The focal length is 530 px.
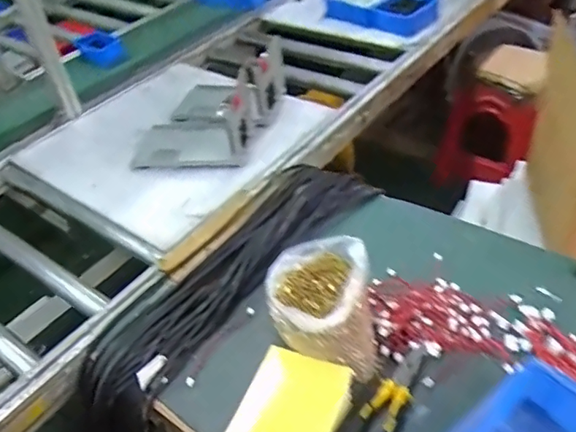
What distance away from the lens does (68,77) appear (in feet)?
5.64

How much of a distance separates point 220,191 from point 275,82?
342mm

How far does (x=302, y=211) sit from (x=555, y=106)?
0.76 metres

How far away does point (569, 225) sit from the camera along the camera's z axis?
4.173 feet

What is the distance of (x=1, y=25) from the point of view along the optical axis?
1.70 m

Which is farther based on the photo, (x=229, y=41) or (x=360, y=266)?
(x=229, y=41)

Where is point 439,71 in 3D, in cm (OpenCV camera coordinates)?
(65.7, -62.7, 231.8)

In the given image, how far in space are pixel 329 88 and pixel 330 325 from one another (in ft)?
3.61

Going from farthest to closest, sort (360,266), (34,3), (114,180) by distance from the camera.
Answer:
(34,3), (114,180), (360,266)

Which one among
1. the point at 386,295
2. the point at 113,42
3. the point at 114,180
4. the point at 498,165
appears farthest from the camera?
the point at 498,165

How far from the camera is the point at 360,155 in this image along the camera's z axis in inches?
97.94

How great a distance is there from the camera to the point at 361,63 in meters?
1.80

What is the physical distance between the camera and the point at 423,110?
241.7cm

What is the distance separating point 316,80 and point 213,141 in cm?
49.2

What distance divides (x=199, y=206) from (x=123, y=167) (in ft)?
0.69

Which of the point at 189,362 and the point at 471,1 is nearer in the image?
the point at 189,362

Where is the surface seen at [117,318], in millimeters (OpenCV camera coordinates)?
(-288, 174, 902)

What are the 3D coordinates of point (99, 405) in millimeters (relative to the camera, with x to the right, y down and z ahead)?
(-291, 293, 824)

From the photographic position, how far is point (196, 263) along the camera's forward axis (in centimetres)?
99.6

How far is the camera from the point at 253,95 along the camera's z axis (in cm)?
126.8

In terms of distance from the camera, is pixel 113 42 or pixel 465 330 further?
pixel 113 42

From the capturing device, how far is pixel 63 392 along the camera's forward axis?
0.86 meters

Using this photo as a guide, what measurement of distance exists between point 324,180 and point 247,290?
0.29 meters
